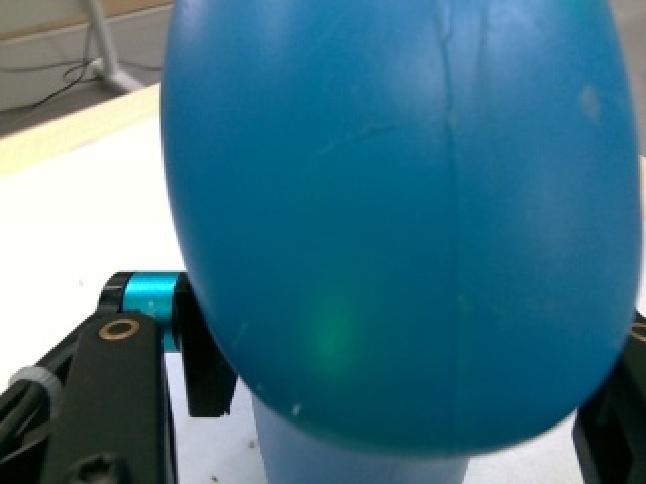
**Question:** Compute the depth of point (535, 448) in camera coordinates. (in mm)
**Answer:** 192 millimetres

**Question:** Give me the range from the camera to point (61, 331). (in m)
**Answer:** 0.221 metres

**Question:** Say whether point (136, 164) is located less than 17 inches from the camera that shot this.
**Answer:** yes

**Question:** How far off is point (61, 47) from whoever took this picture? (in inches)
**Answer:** 71.4 inches

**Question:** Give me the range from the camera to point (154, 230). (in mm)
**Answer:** 273 millimetres

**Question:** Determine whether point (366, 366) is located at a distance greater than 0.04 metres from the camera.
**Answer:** yes

